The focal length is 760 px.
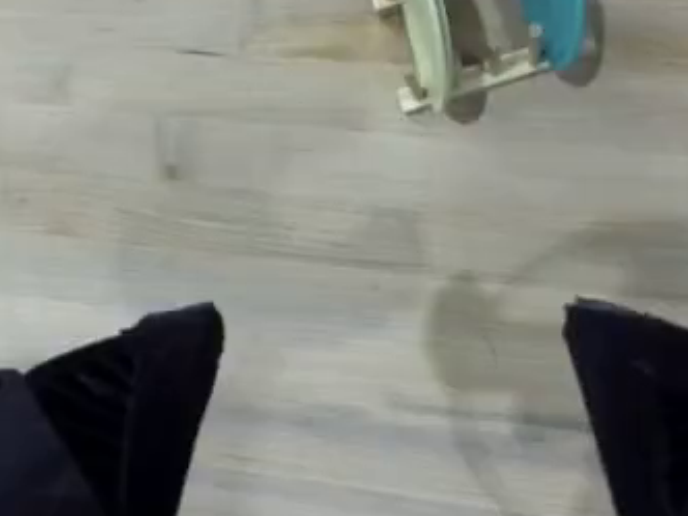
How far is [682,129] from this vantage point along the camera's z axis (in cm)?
46.0

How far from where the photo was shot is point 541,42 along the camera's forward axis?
43.1 cm

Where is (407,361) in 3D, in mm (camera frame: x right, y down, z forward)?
(42, 68, 495)

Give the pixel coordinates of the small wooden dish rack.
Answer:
(459,34)

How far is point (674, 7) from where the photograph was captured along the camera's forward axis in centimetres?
46.3

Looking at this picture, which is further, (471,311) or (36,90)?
(36,90)

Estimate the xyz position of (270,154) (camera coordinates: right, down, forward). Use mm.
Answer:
(-49, -70, 518)

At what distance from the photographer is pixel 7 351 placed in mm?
558

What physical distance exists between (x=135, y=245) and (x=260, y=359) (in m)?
0.119

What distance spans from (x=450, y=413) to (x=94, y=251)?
27.2 centimetres

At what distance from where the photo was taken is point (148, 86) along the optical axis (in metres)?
0.538

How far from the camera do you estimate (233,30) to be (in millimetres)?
525

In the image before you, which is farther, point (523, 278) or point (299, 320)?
point (299, 320)

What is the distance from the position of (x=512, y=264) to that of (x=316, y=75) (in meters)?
0.182

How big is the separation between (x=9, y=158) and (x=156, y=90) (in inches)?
4.77

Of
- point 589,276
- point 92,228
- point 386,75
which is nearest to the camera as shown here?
point 589,276

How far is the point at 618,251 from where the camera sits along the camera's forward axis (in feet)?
1.532

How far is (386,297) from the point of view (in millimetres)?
499
